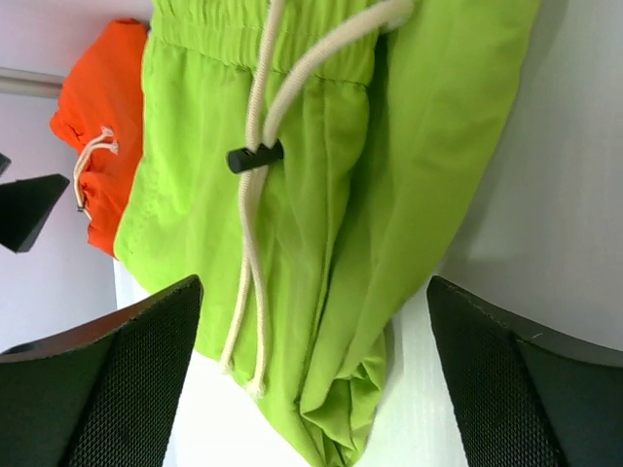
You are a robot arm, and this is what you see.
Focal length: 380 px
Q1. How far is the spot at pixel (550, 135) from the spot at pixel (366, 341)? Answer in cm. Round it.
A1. My estimate is 9cm.

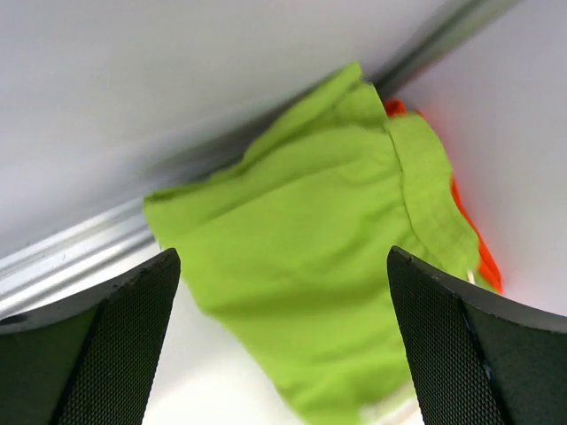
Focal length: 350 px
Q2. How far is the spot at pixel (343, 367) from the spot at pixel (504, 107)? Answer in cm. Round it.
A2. My estimate is 27cm.

